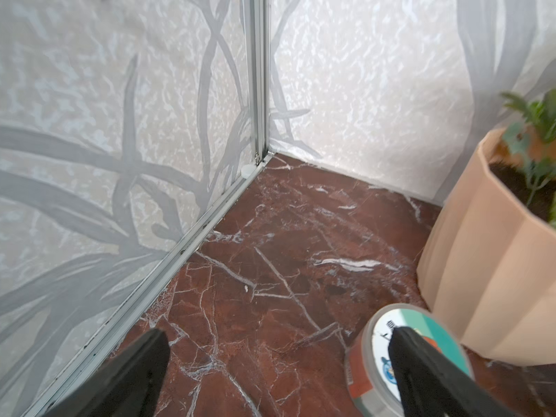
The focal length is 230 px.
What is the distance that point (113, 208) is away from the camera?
0.935ft

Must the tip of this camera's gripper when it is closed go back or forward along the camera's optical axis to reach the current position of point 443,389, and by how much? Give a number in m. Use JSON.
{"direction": "back", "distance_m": 0.031}

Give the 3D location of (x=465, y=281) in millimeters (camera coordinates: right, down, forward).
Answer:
(185, 67, 231)

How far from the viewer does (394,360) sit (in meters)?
0.093

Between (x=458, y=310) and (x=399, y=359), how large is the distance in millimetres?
227

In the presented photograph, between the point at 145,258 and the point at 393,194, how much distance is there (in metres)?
0.438

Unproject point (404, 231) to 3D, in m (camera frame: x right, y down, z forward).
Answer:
(0.210, 0.035, 0.388)

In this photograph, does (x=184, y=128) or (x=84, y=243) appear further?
(x=184, y=128)

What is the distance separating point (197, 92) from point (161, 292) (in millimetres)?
270

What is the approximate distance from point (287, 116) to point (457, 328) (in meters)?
0.426

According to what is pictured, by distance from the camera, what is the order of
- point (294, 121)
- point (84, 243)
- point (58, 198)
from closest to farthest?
point (58, 198) → point (84, 243) → point (294, 121)

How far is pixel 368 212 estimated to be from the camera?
1.348 feet

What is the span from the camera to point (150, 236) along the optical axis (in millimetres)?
352

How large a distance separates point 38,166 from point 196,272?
195 mm

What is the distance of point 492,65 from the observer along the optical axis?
0.318m

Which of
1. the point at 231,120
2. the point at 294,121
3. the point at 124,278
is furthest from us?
the point at 294,121

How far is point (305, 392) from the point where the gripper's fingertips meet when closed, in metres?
0.199

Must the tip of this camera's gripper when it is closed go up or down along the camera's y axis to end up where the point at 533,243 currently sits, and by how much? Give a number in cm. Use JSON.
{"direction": "up", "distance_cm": 2.7}

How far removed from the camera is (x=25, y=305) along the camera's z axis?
9.19 inches

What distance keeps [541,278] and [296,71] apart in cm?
41.7

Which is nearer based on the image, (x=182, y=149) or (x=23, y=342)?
(x=23, y=342)

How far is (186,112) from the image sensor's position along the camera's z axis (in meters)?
0.341

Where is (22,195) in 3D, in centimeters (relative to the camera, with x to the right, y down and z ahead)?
(-22.5, -1.1, 20.5)

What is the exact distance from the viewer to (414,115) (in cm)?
39.3

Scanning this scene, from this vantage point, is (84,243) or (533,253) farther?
(84,243)

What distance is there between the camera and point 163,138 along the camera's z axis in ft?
1.049

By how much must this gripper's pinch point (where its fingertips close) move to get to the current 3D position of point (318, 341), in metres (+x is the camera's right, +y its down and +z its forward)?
(0.047, 0.096, 0.180)
